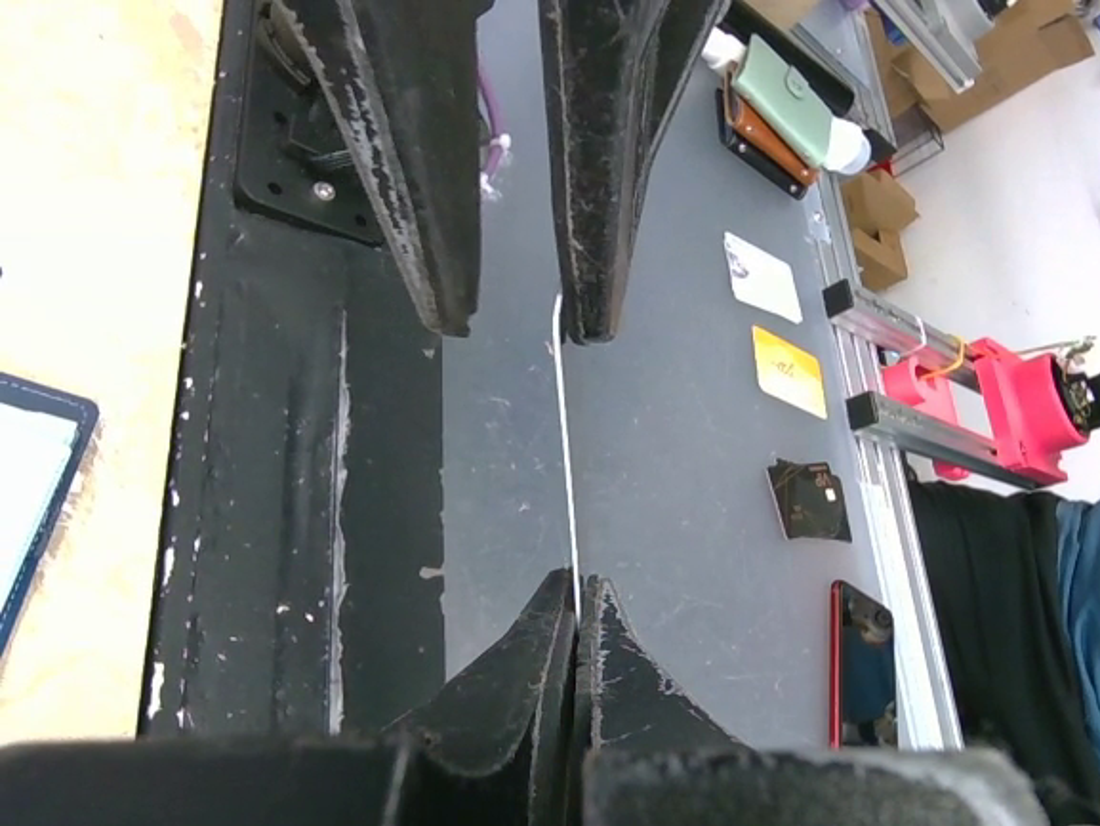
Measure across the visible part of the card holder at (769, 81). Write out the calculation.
Physical size ≈ 10.7 cm
Edge pixels: (745, 59), (829, 145)
Apparent size = sqrt((829 - 745)^2 + (145 - 59)^2) = 120 px
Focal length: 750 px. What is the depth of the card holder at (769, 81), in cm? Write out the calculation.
Depth = focal length * physical size / apparent size = 750 * 10.7 / 120 = 66.9 cm
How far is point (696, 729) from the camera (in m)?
0.075
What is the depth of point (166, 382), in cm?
28.6
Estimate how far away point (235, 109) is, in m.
0.338
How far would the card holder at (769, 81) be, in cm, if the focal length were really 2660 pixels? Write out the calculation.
Depth = focal length * physical size / apparent size = 2660 * 10.7 / 120 = 237.2 cm
